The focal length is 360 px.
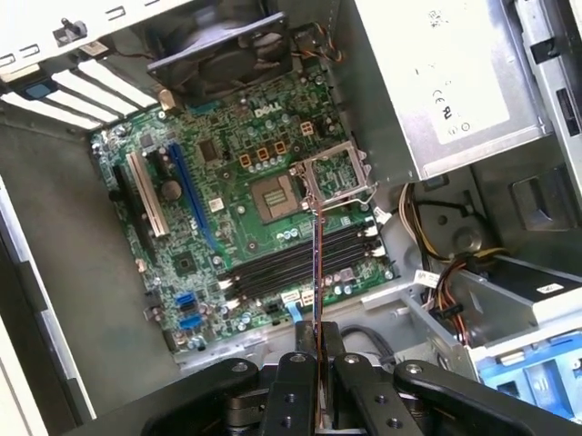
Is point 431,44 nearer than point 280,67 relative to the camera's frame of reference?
Yes

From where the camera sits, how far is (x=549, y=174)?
0.207 metres

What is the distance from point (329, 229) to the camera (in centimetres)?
35.6

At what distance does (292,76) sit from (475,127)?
0.650 ft

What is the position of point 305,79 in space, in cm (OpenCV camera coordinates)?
(1.3, -13.6, 34.0)

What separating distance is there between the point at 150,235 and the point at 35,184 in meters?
0.108

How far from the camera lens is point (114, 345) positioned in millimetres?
296

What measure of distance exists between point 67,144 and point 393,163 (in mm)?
294

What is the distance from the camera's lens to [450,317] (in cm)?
33.8

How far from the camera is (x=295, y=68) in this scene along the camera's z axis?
1.077ft

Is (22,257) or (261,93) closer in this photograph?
(22,257)

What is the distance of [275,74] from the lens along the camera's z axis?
29.8 centimetres

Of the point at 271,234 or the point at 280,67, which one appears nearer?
the point at 280,67

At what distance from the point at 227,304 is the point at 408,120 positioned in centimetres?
23.5

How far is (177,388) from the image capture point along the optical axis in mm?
95

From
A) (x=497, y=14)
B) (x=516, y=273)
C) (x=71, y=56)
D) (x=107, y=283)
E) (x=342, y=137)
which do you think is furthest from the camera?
(x=342, y=137)

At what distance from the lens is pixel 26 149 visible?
279 millimetres

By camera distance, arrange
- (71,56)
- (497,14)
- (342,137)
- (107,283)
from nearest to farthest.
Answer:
(497,14) → (71,56) → (107,283) → (342,137)

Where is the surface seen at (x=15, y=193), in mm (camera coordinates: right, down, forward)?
(-196, -20, 252)

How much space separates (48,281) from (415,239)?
317 millimetres

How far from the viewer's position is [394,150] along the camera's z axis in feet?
0.788

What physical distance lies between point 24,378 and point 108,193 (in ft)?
0.645

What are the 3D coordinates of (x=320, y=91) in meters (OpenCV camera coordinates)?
(0.028, -0.128, 0.350)
